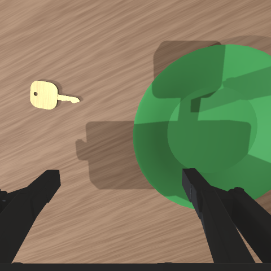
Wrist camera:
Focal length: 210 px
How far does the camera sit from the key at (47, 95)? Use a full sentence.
From where the picture was taken, the key at (47, 95) is about 21.5 cm away.
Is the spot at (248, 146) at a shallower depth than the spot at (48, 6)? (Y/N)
N
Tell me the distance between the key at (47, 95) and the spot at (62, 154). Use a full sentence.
Measured point to point, the key at (47, 95) and the spot at (62, 154) are 6.5 cm apart.
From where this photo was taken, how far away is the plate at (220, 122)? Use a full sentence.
The distance between the lens and the plate at (220, 122) is 22.3 cm.
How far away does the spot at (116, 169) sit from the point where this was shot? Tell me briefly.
The camera depth at the spot at (116, 169) is 24.0 cm.
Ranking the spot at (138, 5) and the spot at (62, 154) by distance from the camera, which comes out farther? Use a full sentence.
Comparing the spot at (138, 5) with the spot at (62, 154), the object at greater depth is the spot at (62, 154).
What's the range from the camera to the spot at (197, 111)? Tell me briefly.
The camera depth at the spot at (197, 111) is 22.0 cm.
